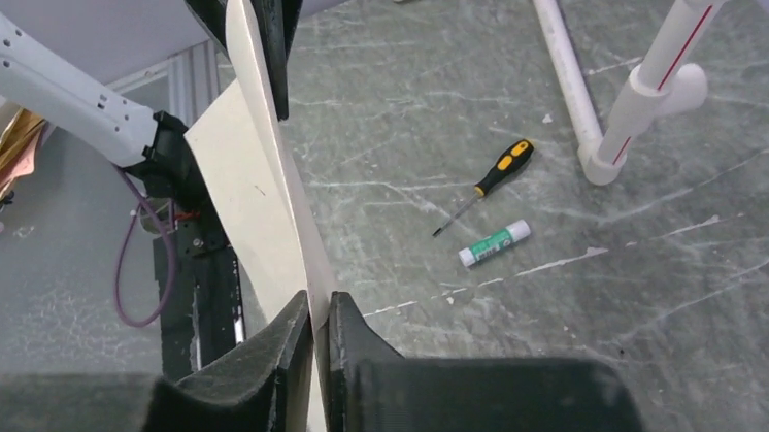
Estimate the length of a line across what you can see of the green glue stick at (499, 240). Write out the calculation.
Actual size ≈ 8.3 cm
Endpoints: (461, 261), (527, 226)
Apparent size = sqrt((527 - 461)^2 + (261 - 226)^2) = 75 px
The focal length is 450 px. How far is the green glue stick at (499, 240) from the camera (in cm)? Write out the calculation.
Depth = focal length * actual size / apparent size = 450 * 8.3 / 75 = 49.8 cm
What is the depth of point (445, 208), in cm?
55.1
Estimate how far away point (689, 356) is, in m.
0.43
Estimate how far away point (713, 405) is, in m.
0.41
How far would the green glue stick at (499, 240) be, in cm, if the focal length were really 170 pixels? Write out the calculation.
Depth = focal length * actual size / apparent size = 170 * 8.3 / 75 = 18.8 cm
